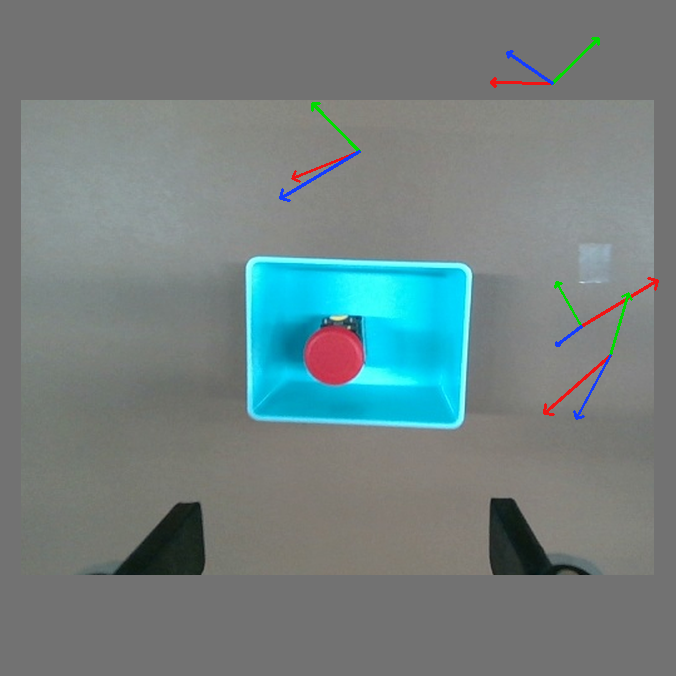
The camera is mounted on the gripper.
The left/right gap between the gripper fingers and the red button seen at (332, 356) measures two centimetres to the left.
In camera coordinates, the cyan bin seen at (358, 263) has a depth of thirty-one centimetres.
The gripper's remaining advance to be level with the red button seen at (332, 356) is fifteen centimetres.
